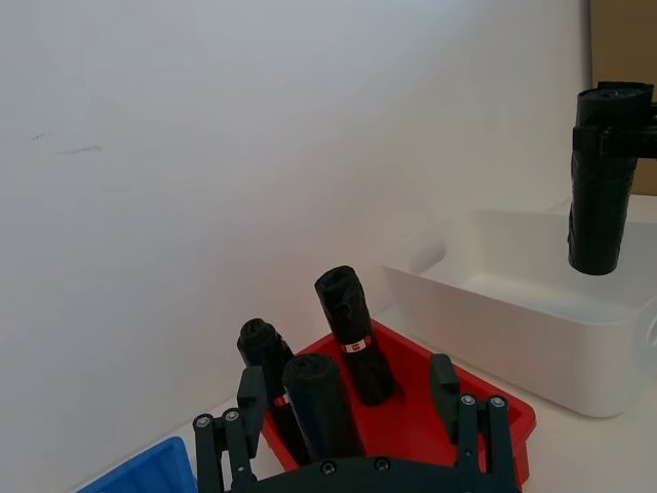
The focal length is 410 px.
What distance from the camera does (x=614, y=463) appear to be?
0.329 m

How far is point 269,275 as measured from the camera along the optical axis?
0.541 metres

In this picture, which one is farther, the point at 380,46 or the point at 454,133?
the point at 454,133

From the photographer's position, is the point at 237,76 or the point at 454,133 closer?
the point at 237,76

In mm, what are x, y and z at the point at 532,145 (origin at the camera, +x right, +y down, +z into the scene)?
(373, -177, 743)

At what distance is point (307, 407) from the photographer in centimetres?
27.6

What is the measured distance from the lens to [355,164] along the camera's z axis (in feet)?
1.884

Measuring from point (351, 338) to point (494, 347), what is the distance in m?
0.151

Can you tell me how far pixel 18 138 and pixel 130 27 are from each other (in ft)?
0.519

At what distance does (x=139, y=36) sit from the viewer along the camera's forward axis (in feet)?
1.391

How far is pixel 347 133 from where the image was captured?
0.560 metres

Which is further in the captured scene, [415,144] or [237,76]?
[415,144]

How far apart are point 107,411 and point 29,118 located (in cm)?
33.0

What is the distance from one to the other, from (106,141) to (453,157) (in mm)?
497

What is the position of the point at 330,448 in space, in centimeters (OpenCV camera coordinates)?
(0.0, 14.8, 28.7)

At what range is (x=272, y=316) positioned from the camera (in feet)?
1.817

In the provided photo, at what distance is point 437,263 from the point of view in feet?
1.963
